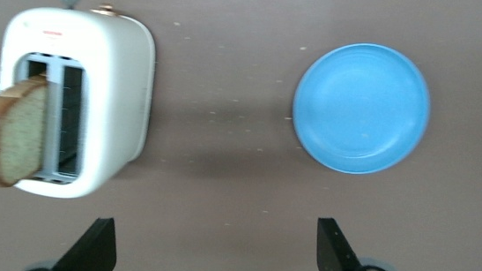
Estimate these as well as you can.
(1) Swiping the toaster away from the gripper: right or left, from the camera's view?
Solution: Left.
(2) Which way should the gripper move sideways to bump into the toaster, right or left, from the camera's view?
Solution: Left.
